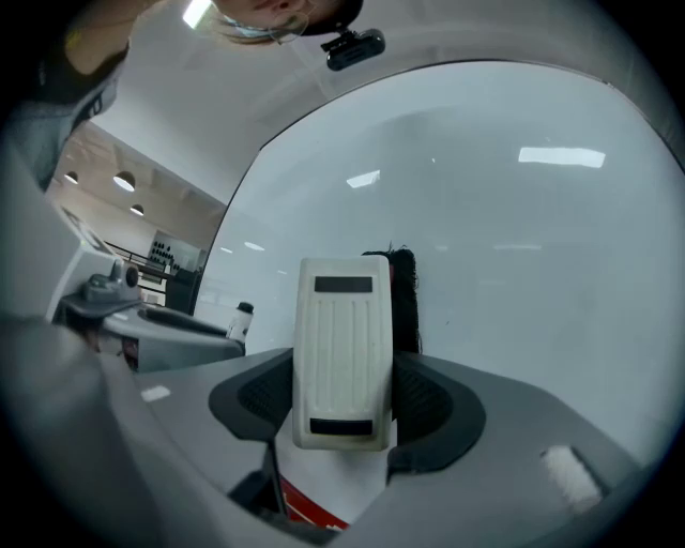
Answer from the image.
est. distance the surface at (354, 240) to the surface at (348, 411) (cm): 13.1
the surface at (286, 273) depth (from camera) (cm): 18.5
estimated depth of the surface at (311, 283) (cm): 9.3
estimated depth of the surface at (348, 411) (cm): 7.5
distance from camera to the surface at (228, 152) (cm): 208.7
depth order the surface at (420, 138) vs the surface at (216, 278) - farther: surface at (216, 278)
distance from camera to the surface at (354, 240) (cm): 14.7
